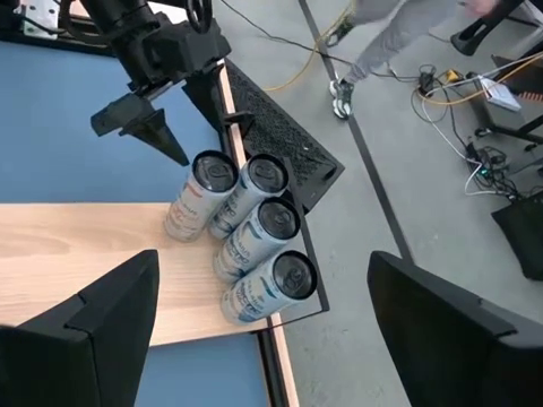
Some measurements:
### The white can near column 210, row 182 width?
1.8 inches

